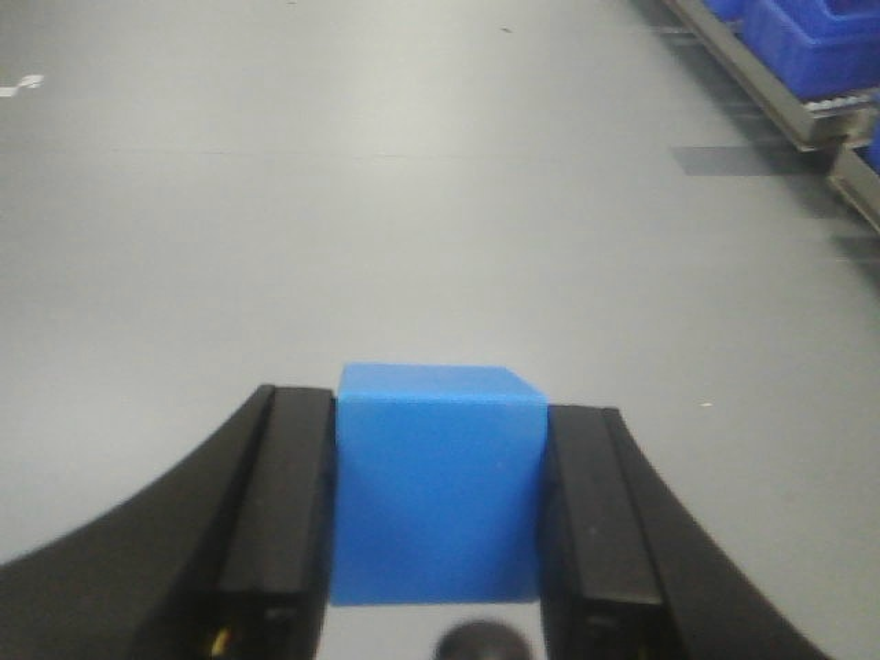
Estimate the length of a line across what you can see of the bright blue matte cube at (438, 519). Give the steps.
Real size ≈ 4.1 cm
Endpoints: (436, 603), (443, 366)
Size in pixels = √((443 − 436)² + (603 − 366)²) = 237 px
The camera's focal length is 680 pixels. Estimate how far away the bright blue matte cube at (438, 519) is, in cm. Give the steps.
Depth = focal length × real size / size in pixels = 680 × 4.1 / 237 = 11.8 cm
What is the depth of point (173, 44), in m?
2.221
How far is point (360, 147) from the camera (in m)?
1.870
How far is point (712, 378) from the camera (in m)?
1.375
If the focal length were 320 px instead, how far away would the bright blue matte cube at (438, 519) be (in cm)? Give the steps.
Depth = focal length × real size / size in pixels = 320 × 4.1 / 237 = 5.5 cm
